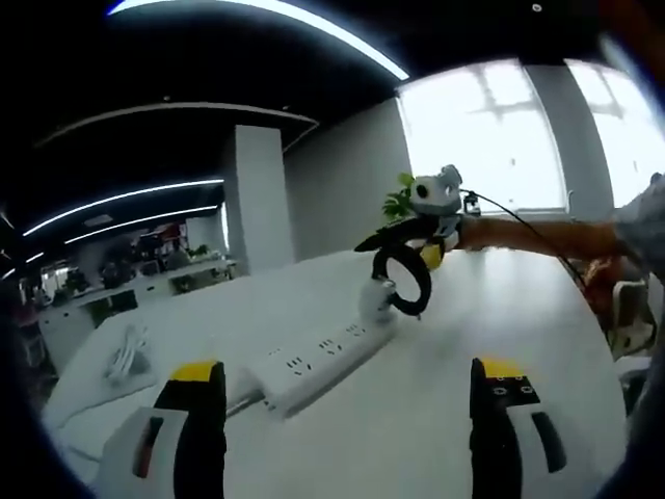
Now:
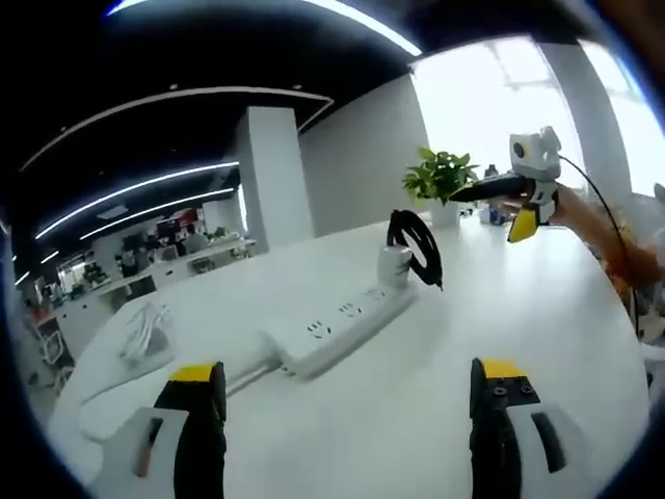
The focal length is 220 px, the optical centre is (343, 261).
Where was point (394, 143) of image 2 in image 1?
[377, 168]
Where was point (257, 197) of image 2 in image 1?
[239, 216]
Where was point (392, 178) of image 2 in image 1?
[372, 204]
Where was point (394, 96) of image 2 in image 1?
[379, 120]
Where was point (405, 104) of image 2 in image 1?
[390, 129]
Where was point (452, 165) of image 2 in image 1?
hidden
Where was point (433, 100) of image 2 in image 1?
[418, 124]
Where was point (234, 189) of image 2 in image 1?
[217, 207]
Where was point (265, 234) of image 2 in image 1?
[246, 255]
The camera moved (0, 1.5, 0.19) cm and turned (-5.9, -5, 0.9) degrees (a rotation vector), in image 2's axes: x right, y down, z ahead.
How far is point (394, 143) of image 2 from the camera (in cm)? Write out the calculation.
Match in image 1: (377, 168)
Lens distortion: too large to triangulate
Depth by eye ≈ 235.7 cm
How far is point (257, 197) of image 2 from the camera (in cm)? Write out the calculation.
Match in image 1: (239, 216)
Lens distortion: too large to triangulate
Depth by eye ≈ 260.3 cm
